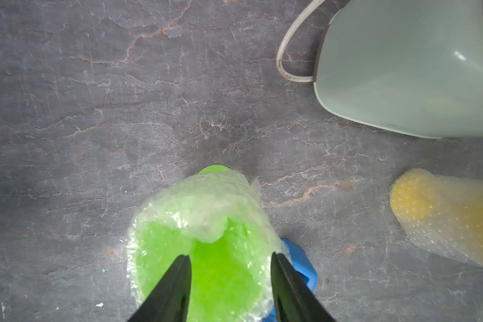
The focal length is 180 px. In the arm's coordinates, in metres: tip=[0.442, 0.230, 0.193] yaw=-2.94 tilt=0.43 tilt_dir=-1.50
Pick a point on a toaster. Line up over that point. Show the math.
Toaster: at (396, 70)
Going straight down, the gripper lands at: (225, 191)
Error right in the image ≈ 0.145 m
Error up in the image ≈ 0.121 m
Image right, in the arm's axes = (cos(yaw), sin(yaw)) = (cos(-2.94), sin(-2.94)) = (-0.980, -0.200)
Image up, in the arm's axes = (-sin(yaw), cos(yaw)) = (0.200, -0.980)
Move = error right × image right + error up × image up = 0.145 × (-0.980, -0.200) + 0.121 × (0.200, -0.980) = (-0.118, -0.148) m
Goal = tip + move = (0.442, 0.230) + (-0.118, -0.148) = (0.324, 0.082) m
Length of the move = √((-0.118)² + (-0.148)²) = 0.189 m
Lined up to begin with (within 0.02 m)? 0.189 ≥ 0.02, so no
